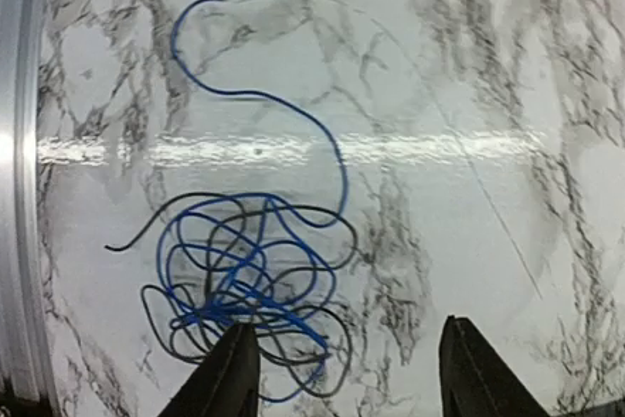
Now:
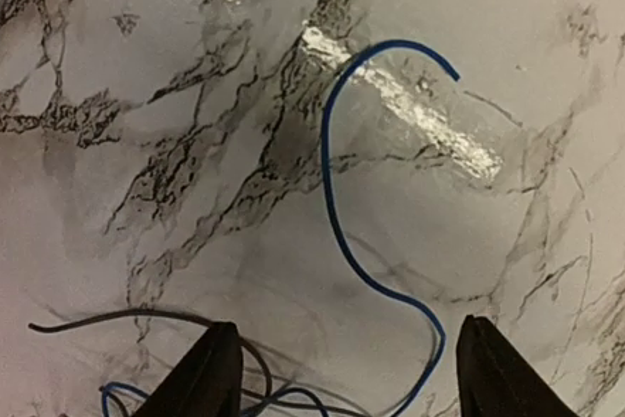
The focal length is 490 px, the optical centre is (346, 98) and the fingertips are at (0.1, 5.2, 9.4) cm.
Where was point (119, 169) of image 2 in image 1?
[115, 137]
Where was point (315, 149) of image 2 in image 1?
[187, 70]
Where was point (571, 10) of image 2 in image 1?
out of view
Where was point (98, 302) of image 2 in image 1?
[139, 221]
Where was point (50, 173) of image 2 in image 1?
[88, 162]
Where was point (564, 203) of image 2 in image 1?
[334, 14]
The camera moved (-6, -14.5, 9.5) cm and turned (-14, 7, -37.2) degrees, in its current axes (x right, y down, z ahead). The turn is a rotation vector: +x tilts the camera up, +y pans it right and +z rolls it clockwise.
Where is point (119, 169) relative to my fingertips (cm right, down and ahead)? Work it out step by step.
In image 1: (115, 137)
Lens distortion: too large to triangulate
Depth ≈ 12.7 cm
Right of the camera ≈ -6.4 cm
Down from the camera ≈ 2.0 cm
Offset = (right, down, depth) - fingertips = (-6.4, 2.0, 12.7) - (0.1, 5.2, 9.4) = (-6.5, -3.2, 3.3) cm
Between the fingers? no
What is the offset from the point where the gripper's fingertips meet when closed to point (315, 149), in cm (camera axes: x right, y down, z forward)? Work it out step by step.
In image 1: (187, 70)
Lens distortion: small
With the camera's turn undone = (187, 70) rotated by (14, -7, 37.2) degrees = (204, -174)
Disparity in y = -174 - 149 = -323 px
Pixels from centre = -174 - 98 = -272 px
Depth = (focal length * move down - pixels from centre * move ahead) / disparity = (490 * (-14.5) - (-272) * 9.5) / (-323) = (-7105 - (-2584)) / (-323) = -4521 / (-323) = 14.0 cm
Right of the camera = (x - centre x) * depth / focal length = (315 - 346) * 14.0 / 490 = -0.9 cm
Down from the camera = (y - centre y) * depth / focal length = (149 - 98) * 14.0 / 490 = 1.5 cm
Offset = (right, down, depth) - fingertips = (-0.9, 1.5, 14.0) - (0.1, 5.2, 9.4) = (-1.0, -3.7, 4.6) cm
Between the fingers? no
